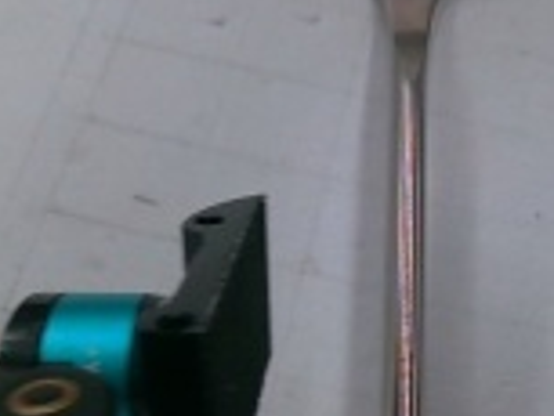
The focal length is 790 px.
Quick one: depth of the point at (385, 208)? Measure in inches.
6.0 inches
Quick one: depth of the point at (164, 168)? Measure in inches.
6.1 inches
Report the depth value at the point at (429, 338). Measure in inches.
5.6 inches
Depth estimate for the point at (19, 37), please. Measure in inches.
6.5 inches
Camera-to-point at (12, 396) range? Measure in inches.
2.8 inches
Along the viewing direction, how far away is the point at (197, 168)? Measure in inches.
6.1 inches
